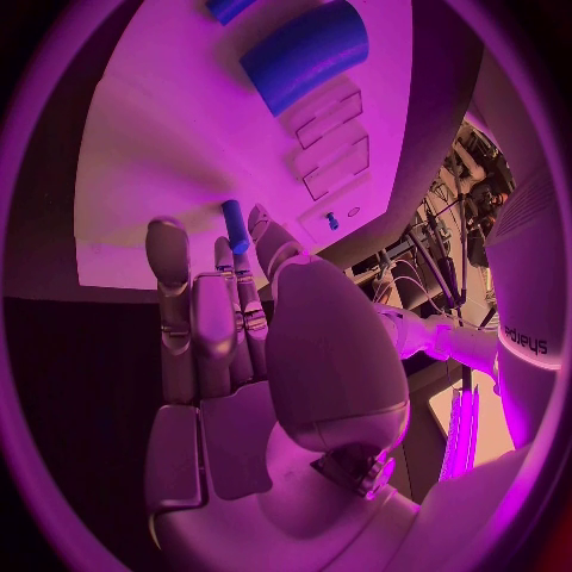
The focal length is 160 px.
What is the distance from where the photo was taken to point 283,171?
13.8 cm

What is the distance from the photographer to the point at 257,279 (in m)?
0.359

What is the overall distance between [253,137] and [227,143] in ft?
0.065

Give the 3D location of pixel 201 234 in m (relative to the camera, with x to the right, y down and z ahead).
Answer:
(-0.090, -0.046, 0.165)

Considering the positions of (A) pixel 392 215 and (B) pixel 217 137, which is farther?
(A) pixel 392 215

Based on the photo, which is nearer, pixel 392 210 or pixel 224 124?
pixel 224 124

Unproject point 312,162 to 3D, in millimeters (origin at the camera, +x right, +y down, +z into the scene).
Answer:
(26, -83, 120)

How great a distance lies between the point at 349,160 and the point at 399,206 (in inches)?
11.21

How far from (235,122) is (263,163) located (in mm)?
43

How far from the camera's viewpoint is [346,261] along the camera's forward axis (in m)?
0.566

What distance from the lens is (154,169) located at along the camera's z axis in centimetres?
8.2

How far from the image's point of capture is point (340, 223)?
0.870ft

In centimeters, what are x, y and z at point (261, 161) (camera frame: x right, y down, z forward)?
(-1.7, -8.5, 12.1)

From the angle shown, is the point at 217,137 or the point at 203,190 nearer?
the point at 217,137

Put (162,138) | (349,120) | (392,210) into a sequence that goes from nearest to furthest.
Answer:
(162,138) < (349,120) < (392,210)

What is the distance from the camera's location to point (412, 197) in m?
0.281

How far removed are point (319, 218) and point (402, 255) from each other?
1.499 metres

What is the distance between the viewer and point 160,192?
0.322 ft

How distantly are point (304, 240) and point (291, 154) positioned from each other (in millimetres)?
156

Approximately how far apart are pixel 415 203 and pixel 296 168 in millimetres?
391

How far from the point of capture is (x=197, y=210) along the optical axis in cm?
13.4

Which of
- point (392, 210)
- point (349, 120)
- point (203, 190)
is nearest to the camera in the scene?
point (349, 120)

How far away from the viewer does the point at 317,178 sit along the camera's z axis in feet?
0.475
